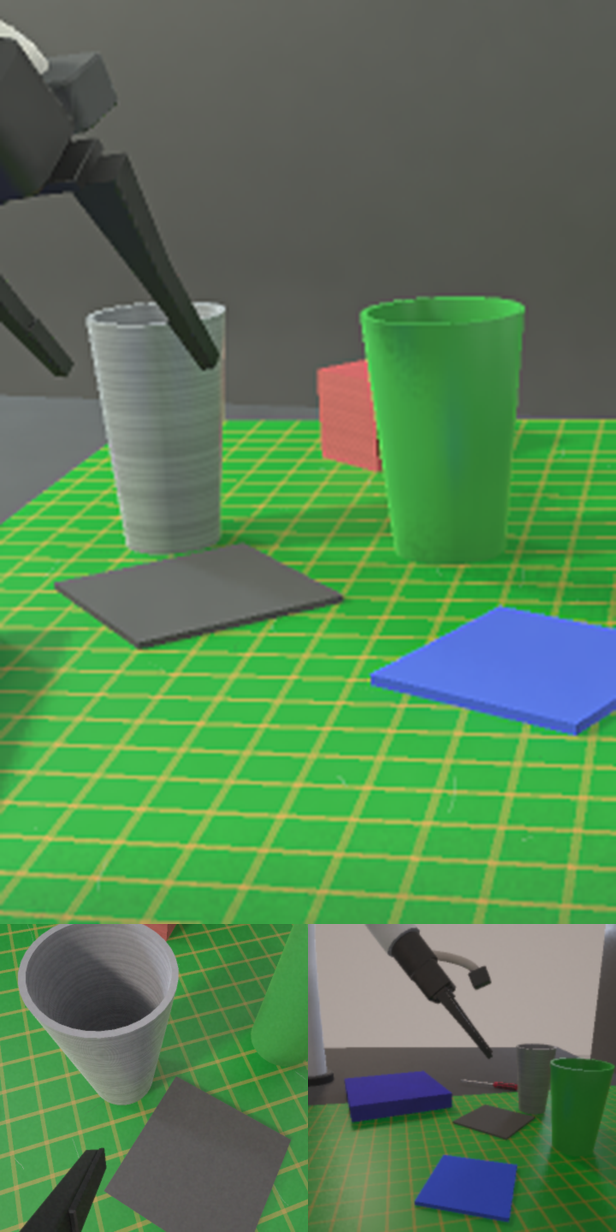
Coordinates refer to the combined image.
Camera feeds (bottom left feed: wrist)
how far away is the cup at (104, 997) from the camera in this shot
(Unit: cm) 17.6 centimeters
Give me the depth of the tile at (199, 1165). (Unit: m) 0.196 meters
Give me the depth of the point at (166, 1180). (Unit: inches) 7.6 inches
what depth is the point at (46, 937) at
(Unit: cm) 12.8 centimeters
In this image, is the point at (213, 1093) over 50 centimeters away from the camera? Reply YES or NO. NO
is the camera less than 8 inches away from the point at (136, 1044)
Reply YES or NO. YES
